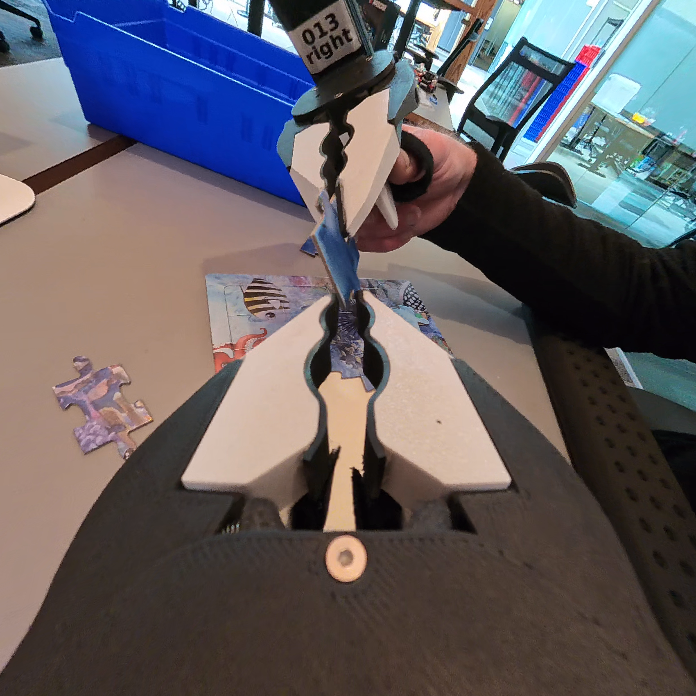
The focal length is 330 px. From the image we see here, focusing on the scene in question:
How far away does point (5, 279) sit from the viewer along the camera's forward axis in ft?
0.717

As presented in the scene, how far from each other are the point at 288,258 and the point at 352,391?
0.157 m

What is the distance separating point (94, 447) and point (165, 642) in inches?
6.98

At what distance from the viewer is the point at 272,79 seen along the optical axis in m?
0.451

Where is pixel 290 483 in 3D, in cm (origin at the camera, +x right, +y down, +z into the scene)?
(-1.2, 2.7, 7.0)

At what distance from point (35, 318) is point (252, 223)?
0.200 meters

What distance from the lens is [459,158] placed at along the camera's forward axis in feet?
0.803

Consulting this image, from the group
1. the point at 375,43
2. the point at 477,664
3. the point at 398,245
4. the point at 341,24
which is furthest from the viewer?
the point at 375,43

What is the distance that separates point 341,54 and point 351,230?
15.9 centimetres

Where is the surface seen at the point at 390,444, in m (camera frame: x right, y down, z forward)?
(0.009, 0.020, 0.072)

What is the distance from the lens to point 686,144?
298.5cm

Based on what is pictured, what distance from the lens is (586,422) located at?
0.979 feet

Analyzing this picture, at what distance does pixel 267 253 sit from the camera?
322 millimetres

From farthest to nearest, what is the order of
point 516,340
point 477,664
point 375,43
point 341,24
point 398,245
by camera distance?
point 375,43 > point 516,340 > point 398,245 > point 341,24 > point 477,664

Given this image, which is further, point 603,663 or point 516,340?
point 516,340

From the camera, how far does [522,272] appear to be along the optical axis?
332mm

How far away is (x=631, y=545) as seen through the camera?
0.239 meters

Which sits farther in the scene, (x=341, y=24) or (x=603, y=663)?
(x=341, y=24)

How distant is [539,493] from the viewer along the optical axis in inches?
2.49

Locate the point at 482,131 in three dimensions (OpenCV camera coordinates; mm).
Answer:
(838, -1364, 1967)

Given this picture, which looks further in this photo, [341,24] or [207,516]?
[341,24]

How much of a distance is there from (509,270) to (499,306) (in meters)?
0.083
